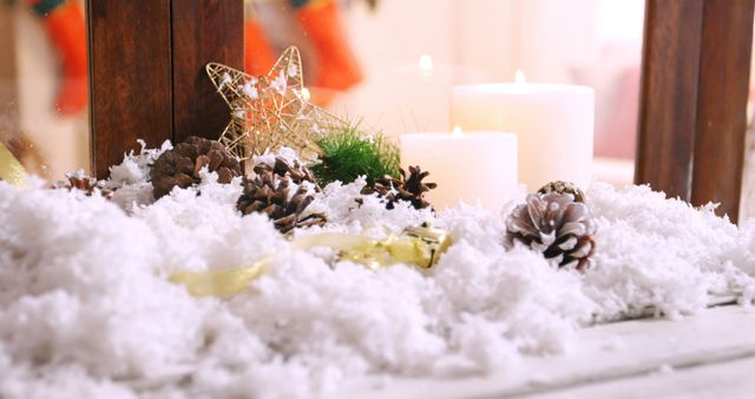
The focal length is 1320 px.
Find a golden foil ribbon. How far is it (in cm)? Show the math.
Location: (343, 243)
Edge pixels: (171, 281), (450, 236)
Span in pixels = sqrt((450 - 171)**2 + (281 - 236)**2) = 283 px
Physical span ~ 15.2 cm
Distance = focal length * physical span / span in pixels = 1320 * 15.2 / 283 = 70.9 cm
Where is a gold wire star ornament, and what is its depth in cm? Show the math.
Location: (271, 110)
Edge pixels: (208, 74), (325, 135)
Span in pixels = sqrt((325 - 208)**2 + (135 - 74)**2) = 132 px
Physical span ~ 9.1 cm
Distance = focal length * physical span / span in pixels = 1320 * 9.1 / 132 = 91.0 cm
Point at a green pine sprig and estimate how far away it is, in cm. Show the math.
Location: (355, 156)
Edge pixels: (309, 167), (399, 154)
Span in pixels = sqrt((399 - 309)**2 + (167 - 154)**2) = 91 px
Physical span ~ 6.1 cm
Distance = focal length * physical span / span in pixels = 1320 * 6.1 / 91 = 88.5 cm
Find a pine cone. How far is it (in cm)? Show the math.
Location: (191, 164)
Edge pixels: (150, 175), (231, 155)
Span in pixels = sqrt((231 - 150)**2 + (175 - 155)**2) = 83 px
Physical span ~ 5.3 cm
Distance = focal length * physical span / span in pixels = 1320 * 5.3 / 83 = 84.3 cm
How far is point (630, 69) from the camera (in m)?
1.079
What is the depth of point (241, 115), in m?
0.899
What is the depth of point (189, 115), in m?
0.910
